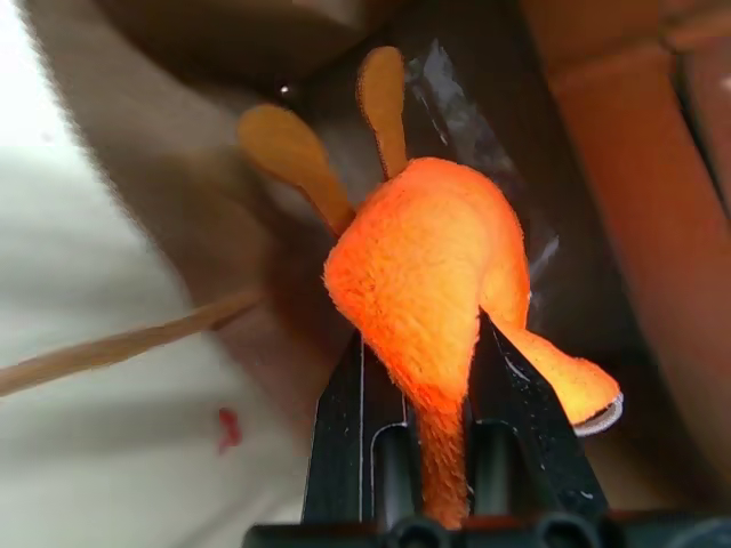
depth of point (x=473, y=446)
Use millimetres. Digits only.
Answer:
65
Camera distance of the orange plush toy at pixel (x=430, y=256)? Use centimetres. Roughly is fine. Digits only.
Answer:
7
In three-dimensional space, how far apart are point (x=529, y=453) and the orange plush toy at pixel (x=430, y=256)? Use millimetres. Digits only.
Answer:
31
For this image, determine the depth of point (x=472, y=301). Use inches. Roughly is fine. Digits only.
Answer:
3
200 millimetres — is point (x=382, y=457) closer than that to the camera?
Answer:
yes
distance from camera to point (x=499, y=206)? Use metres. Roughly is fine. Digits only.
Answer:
0.10
